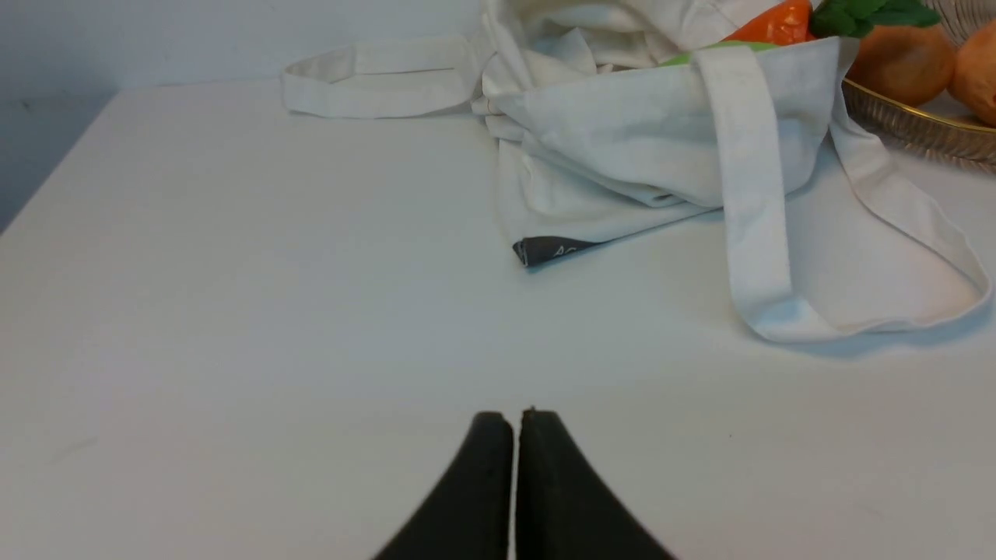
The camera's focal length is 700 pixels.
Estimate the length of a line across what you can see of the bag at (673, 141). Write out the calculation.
Physical size ≈ 42.8 cm
Edge pixels: (355, 45), (955, 226)
Apparent size = √((955 - 355)² + (226 - 45)²) = 627 px
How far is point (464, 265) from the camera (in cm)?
36.9
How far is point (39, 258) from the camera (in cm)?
39.6
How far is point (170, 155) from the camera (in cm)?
48.0
